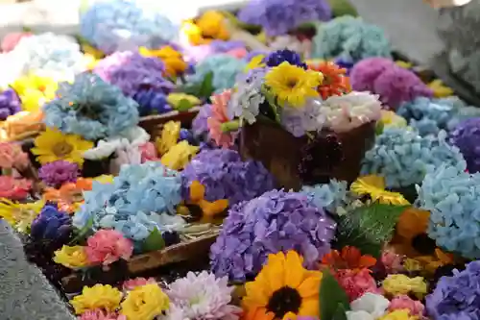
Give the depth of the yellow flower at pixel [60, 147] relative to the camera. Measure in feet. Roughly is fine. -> 5 feet
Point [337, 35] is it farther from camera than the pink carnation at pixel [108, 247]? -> Yes
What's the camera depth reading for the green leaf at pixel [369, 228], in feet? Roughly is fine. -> 5 feet
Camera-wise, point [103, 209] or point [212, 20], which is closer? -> Point [103, 209]
